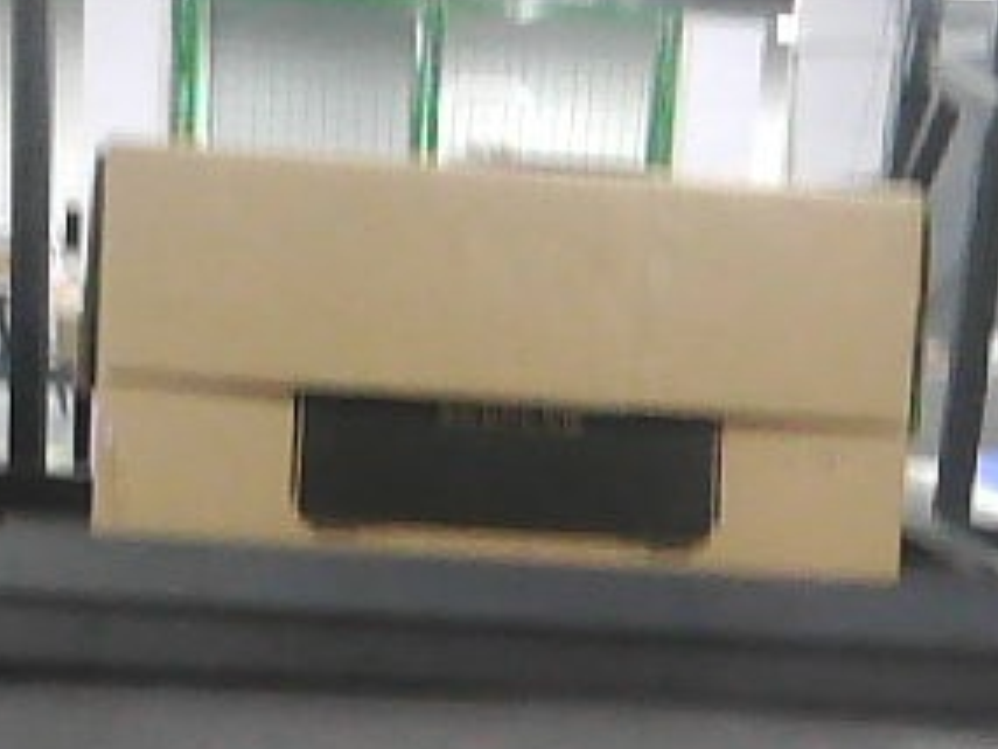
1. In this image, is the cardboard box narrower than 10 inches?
yep
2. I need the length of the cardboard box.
18.1 inches
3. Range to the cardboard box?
37.2 inches
